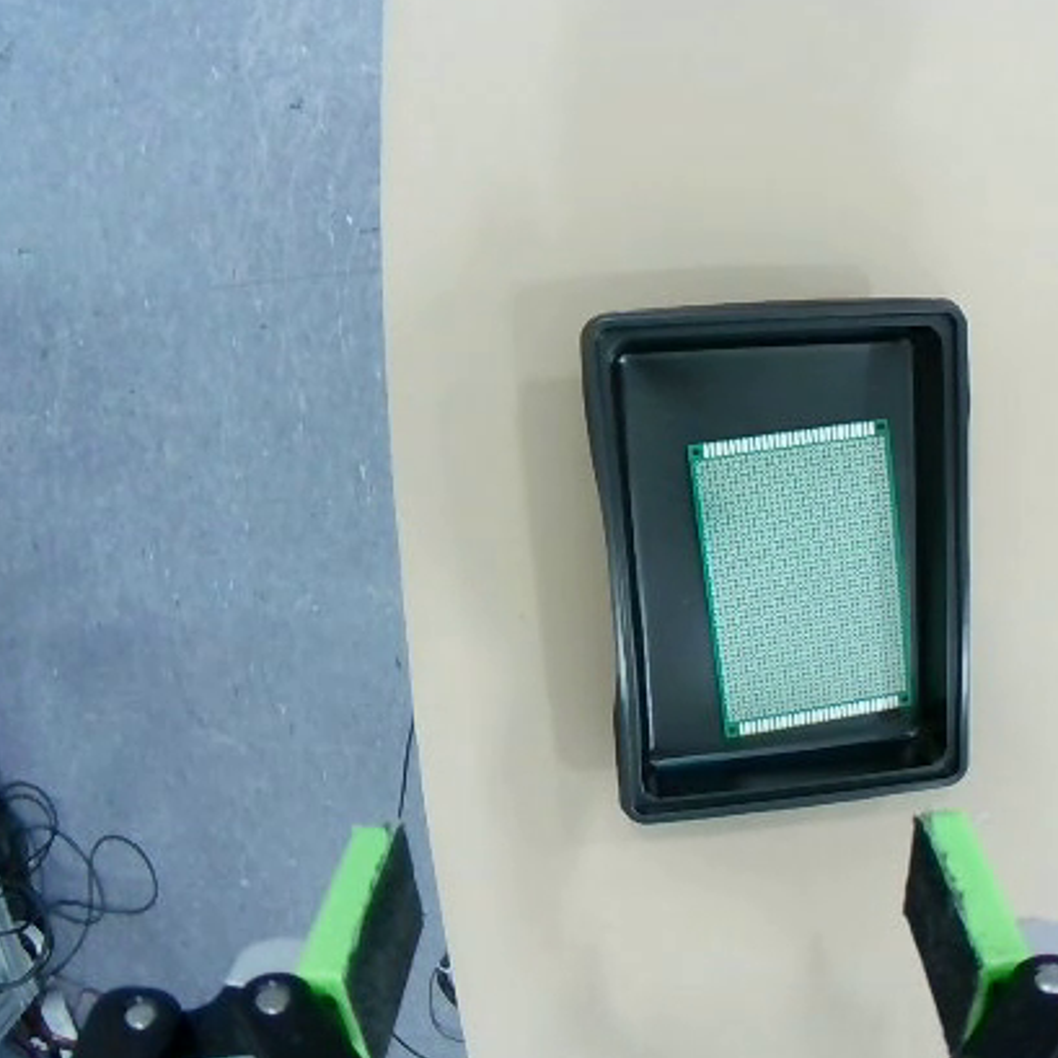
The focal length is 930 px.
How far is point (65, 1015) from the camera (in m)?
1.283
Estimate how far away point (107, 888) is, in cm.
126.1
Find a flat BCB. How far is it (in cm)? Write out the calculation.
Location: (800, 578)
Endpoints: (786, 433), (823, 721)
Span in the image = √((823 − 786)² + (721 − 433)²) = 290 px
Physical span ≈ 11.7 cm
Distance = focal length × physical span ÷ span in the image = 930 × 11.7 ÷ 290 = 37.5 cm
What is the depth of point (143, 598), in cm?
118.6
